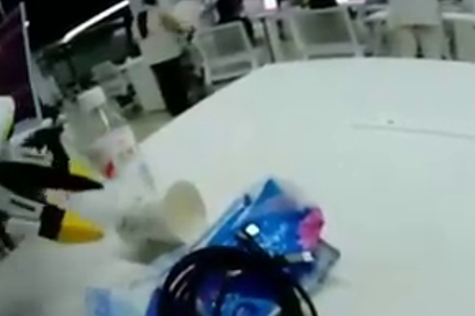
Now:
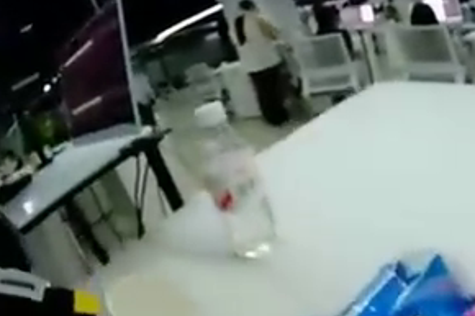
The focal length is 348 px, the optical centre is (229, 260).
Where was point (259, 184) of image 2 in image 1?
[138, 152]
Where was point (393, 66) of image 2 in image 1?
[296, 50]
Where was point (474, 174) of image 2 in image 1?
[337, 128]
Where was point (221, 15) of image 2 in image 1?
[127, 11]
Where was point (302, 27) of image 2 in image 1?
[206, 17]
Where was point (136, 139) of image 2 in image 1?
[38, 131]
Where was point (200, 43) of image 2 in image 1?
[108, 40]
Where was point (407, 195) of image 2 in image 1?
[271, 151]
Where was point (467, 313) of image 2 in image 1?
[302, 222]
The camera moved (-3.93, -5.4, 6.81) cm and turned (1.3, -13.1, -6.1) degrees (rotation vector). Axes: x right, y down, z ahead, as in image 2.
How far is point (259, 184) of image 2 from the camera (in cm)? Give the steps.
In image 1: (138, 152)
Lens distortion: too large to triangulate
Estimated depth: about 36.5 cm
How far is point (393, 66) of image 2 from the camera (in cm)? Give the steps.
In image 1: (296, 50)
Lens distortion: too large to triangulate
Estimated depth: about 342.1 cm
